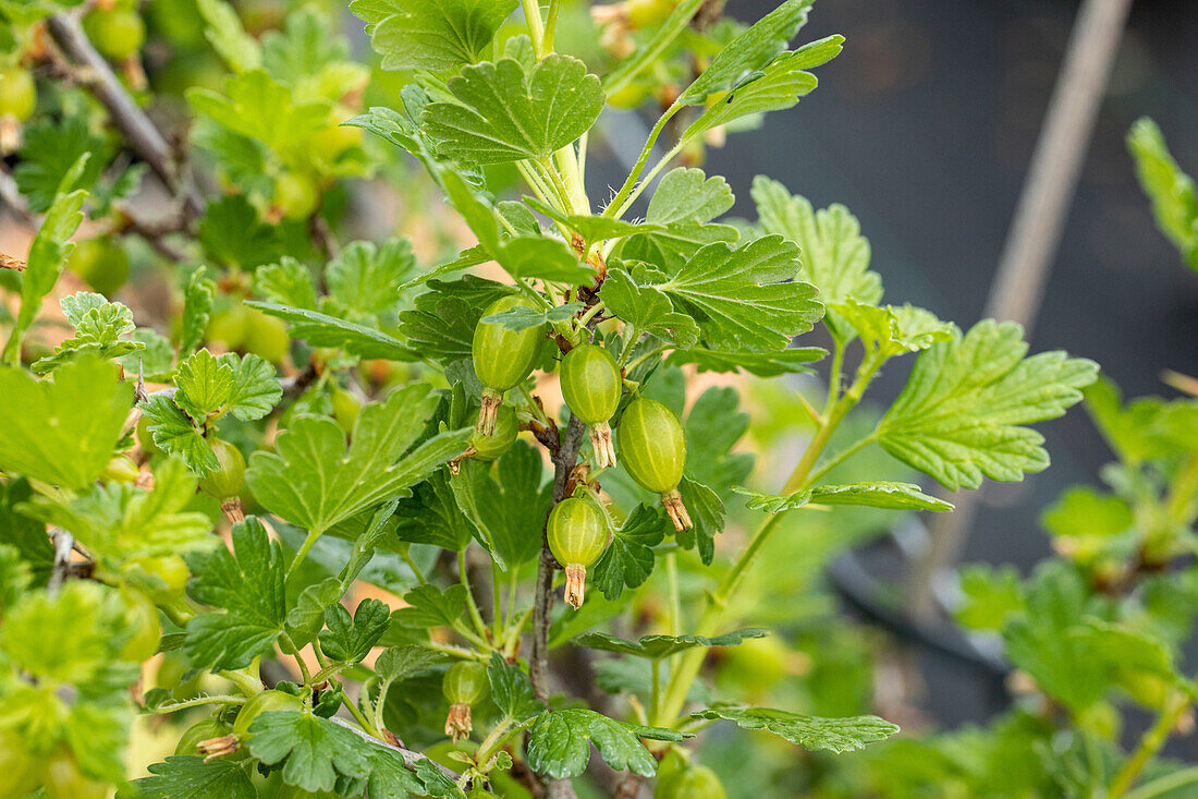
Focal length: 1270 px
From this photo, how wide is the unripe gooseberry located at (502, 356)?
about 1.0 centimetres
Sanity check: how long is the green lobed leaf located at (351, 472) really?
about 3.3 centimetres
Give me the range from the camera to the green stem located at (754, 549).
about 23.2 centimetres
How long is the cluster of gooseberries located at (591, 408), as best you can tell?
about 4.5 centimetres
Give the true size of the unripe gooseberry located at (502, 356) along its longest axis.
about 2.1 centimetres
How much distance lies between the green lobed leaf located at (351, 472) and the green stem located at (754, 549), point to point?
about 7.9 centimetres
What's the grasp width for the cluster of gooseberries located at (591, 408)?
about 2.8 centimetres
Say the depth of the green lobed leaf located at (351, 472).
about 19.1 centimetres
